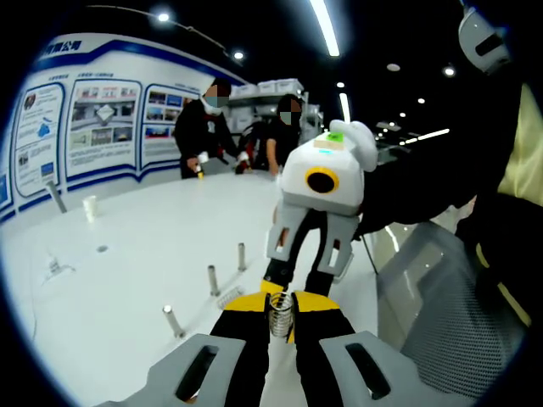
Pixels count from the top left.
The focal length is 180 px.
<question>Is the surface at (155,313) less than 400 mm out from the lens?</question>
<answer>Yes.</answer>
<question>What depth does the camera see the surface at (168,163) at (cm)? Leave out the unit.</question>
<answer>208.3</answer>
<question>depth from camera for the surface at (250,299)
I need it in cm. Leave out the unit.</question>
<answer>9.2</answer>
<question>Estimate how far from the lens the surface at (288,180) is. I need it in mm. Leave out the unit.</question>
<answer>152</answer>
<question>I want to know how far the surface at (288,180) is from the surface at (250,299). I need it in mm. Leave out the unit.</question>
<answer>100</answer>
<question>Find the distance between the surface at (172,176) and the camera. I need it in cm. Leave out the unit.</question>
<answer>221.0</answer>
